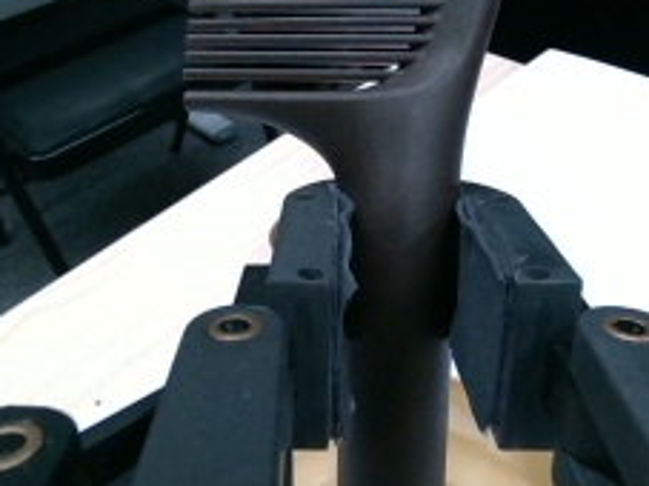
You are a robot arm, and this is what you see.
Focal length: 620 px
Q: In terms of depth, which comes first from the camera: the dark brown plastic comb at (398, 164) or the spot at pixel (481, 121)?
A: dark brown plastic comb at (398, 164)
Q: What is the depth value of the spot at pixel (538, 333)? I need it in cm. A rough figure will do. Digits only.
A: 8
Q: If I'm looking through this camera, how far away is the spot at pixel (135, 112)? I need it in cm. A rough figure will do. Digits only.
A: 89
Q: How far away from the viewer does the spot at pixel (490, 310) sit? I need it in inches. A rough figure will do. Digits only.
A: 3
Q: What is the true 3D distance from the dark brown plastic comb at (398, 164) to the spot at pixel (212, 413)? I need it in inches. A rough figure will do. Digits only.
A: 2
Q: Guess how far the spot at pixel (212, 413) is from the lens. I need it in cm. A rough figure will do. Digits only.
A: 6
